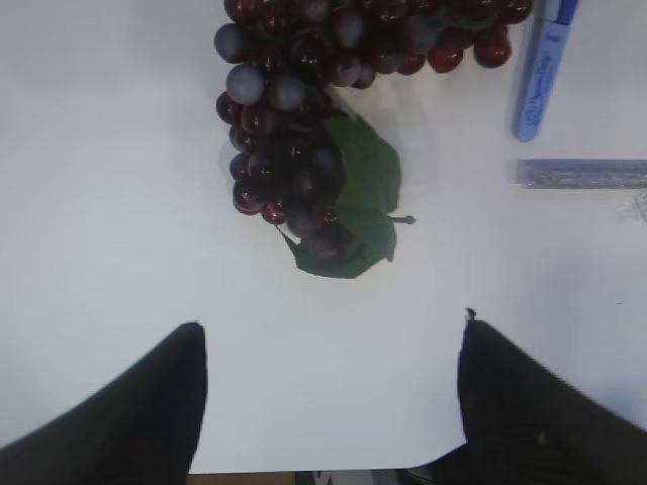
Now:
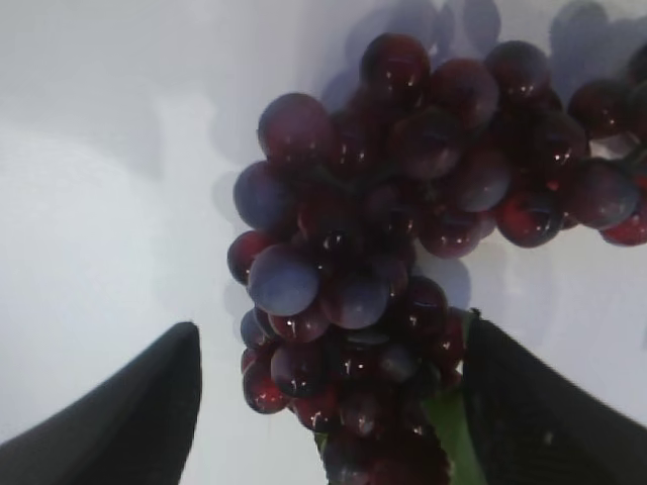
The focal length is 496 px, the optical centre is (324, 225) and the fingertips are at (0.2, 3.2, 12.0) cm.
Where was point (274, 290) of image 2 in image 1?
[238, 81]
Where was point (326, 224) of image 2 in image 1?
[266, 54]
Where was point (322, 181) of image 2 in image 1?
[263, 36]
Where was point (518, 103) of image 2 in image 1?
out of view
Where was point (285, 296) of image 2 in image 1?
[245, 84]
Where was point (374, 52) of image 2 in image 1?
out of view
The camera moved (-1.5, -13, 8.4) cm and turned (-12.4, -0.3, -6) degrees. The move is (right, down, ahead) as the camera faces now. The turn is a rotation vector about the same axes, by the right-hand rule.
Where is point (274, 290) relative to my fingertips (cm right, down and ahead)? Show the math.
Same point in image 1: (238, 81)
Lens distortion: small
Without the rotation = (238, 81) rotated by (12.4, 0.3, 6) degrees = (256, -54)
Shift in y = -54 − 290 = -344 px
Pixels from centre = -54 − 225 = -279 px
Depth = (focal length × move down − pixels from centre × move ahead) / shift = (496 × (-13) − (-279) × 8.4) / (-344) = (-6448 − (-2343.6)) / (-344) = -4104.4 / (-344) = 11.9 cm
Right of the camera = (x − centre x) × depth / focal length = (274 − 324) × 11.9 / 496 = -1.2 cm
Down from the camera = (y − centre y) × depth / focal length = (290 − 225) × 11.9 / 496 = 1.6 cm
Offset = (right, down, depth) − fingertips = (-1.2, 1.6, 11.9) − (0.2, 3.2, 12.0) = (-1.4, -1.6, -0.1) cm
Between the fingers? maybe
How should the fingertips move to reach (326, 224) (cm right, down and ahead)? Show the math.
Same point in image 1: (266, 54)
Lens distortion: small
Without the rotation = (266, 54) rotated by (12.4, 0.3, 6) degrees = (289, -84)
Shift in y = -84 − 224 = -308 px
Pixels from centre = -84 − 225 = -309 px
Depth = (focal length × move down − pixels from centre × move ahead) / shift = (496 × (-13) − (-309) × 8.4) / (-308) = (-6448 − (-2595.6)) / (-308) = -3852.4 / (-308) = 12.5 cm
Right of the camera = (x − centre x) × depth / focal length = (326 − 324) × 12.5 / 496 = 0.1 cm
Down from the camera = (y − centre y) × depth / focal length = (224 − 225) × 12.5 / 496 = 0.0 cm
Offset = (right, down, depth) − fingertips = (0.1, 0.0, 12.5) − (0.2, 3.2, 12.0) = (-0.1, -3.2, 0.5) cm
Between the fingers? no
